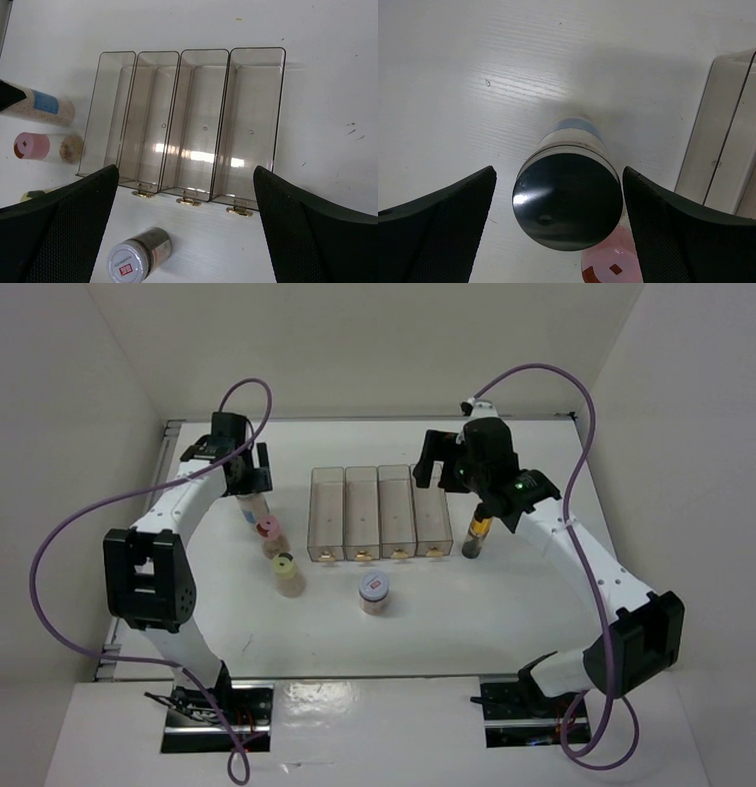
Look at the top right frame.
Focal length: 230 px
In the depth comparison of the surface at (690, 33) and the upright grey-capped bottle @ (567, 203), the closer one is the upright grey-capped bottle @ (567, 203).
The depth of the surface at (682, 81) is 243 mm.
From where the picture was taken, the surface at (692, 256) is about 65 mm away.
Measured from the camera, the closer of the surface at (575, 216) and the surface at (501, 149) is the surface at (575, 216).
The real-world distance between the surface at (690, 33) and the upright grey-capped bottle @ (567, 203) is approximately 221 mm.
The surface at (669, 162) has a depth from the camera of 264 mm.
